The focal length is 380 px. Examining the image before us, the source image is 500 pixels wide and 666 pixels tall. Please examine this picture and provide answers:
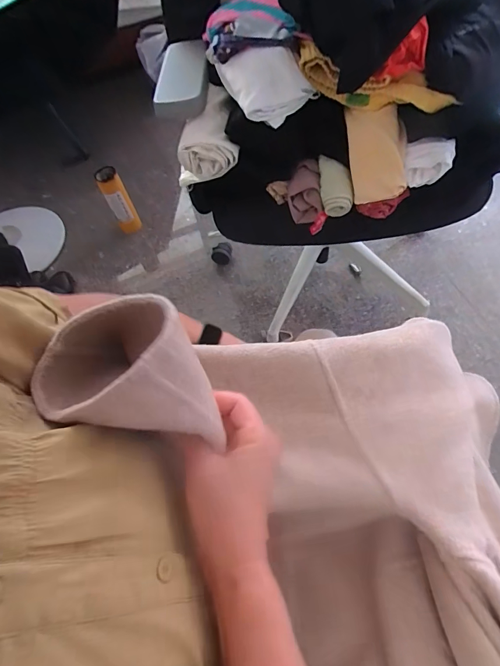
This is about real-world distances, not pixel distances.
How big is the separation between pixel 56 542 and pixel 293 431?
211mm

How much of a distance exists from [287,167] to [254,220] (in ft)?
0.36

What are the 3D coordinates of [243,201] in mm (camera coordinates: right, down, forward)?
(-12, -242, 696)

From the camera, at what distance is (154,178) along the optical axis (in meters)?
1.49

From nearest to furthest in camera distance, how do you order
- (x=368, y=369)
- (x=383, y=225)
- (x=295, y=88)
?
1. (x=368, y=369)
2. (x=295, y=88)
3. (x=383, y=225)

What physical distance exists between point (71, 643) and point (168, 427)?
0.11 metres

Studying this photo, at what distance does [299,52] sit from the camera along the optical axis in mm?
607

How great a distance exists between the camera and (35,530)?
179 millimetres

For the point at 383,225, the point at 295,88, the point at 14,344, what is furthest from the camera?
the point at 383,225

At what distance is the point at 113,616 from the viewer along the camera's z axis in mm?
189

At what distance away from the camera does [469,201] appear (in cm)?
66.4

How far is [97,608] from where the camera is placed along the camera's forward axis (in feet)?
0.60

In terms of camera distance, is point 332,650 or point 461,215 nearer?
point 332,650

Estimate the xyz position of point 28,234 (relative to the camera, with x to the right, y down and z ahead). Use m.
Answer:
(-0.899, -0.399, 1.543)

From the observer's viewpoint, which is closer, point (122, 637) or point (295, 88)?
point (122, 637)

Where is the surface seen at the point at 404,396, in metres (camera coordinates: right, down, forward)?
(0.144, 0.059, 0.354)

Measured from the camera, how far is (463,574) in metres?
0.30

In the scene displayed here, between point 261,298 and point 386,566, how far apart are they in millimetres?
863

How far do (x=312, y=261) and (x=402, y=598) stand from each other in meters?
0.80

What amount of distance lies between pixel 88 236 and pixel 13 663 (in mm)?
1445

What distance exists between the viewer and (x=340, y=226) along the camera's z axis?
0.69 m

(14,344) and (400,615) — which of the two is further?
(400,615)

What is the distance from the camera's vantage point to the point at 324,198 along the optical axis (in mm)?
645
